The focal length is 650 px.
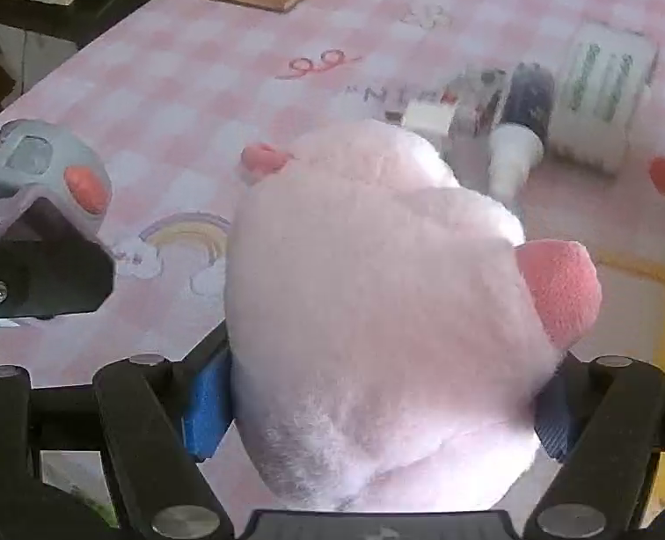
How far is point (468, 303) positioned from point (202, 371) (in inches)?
1.81

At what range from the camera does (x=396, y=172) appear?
0.135 m

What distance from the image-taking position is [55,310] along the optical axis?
16.0 centimetres

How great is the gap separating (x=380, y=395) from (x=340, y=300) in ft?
0.058

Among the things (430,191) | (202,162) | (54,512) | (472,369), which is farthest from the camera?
(202,162)

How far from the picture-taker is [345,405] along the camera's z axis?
0.346ft

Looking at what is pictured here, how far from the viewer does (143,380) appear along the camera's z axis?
0.306 feet

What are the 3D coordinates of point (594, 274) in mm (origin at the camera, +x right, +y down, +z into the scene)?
(43, 2, 104)

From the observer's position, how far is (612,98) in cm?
31.2

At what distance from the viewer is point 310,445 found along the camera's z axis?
10.7cm

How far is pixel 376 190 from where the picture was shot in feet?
0.425

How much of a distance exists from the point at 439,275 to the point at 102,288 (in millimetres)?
102

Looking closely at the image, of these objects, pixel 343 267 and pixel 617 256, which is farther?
pixel 617 256

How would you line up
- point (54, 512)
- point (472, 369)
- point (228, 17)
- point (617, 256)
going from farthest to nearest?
point (228, 17), point (617, 256), point (472, 369), point (54, 512)

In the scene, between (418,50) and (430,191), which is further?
(418,50)

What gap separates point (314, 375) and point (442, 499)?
31 mm

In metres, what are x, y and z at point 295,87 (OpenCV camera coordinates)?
(-0.026, -0.126, 0.445)

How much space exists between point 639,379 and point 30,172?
15.5cm

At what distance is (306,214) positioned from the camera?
128 millimetres

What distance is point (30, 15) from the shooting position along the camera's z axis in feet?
1.922

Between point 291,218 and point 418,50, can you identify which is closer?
point 291,218

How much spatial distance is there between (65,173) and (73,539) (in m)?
0.136

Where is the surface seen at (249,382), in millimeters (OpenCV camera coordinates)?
(-15, 20, 115)
